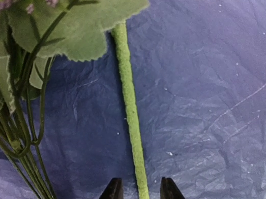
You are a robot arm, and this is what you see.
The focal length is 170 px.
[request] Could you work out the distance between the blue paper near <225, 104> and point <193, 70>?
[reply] 4 cm.
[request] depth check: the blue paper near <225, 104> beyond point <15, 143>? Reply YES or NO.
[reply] YES.
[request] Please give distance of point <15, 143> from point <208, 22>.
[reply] 15 cm.
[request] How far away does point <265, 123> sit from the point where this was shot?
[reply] 12 cm.
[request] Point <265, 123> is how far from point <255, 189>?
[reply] 6 cm.
